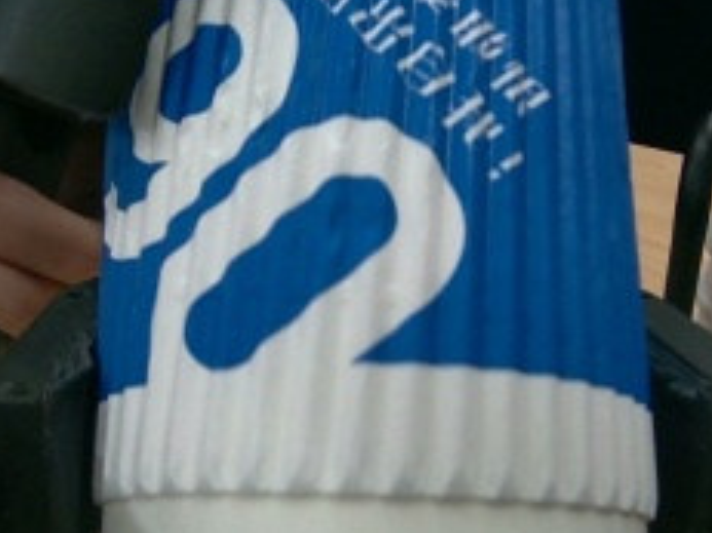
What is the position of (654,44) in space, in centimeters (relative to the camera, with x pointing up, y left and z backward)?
(42.5, -56.7, -134.6)

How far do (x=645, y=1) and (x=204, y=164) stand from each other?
146.8 cm

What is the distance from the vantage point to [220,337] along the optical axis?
6.0cm

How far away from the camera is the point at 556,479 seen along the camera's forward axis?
59 mm

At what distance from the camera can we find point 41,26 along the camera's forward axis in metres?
0.060

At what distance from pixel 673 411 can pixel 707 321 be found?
103 mm

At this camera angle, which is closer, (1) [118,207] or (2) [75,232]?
(1) [118,207]

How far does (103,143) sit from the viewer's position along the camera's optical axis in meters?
0.149

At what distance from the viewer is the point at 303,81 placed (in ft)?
0.207

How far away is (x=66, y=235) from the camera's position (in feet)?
0.461

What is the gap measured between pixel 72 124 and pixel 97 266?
32 millimetres

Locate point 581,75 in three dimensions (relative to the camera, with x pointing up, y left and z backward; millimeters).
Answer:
(19, -22, -68)

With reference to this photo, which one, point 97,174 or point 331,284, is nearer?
point 331,284

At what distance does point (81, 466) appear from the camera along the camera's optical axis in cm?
6.8

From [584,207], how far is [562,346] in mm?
13

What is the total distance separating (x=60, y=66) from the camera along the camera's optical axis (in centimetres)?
6.0

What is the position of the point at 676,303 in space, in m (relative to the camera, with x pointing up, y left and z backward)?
(-0.009, -0.073, -0.161)

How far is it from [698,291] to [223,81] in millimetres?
142

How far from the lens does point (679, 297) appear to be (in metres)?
0.160

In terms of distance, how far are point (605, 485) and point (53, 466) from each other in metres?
0.052
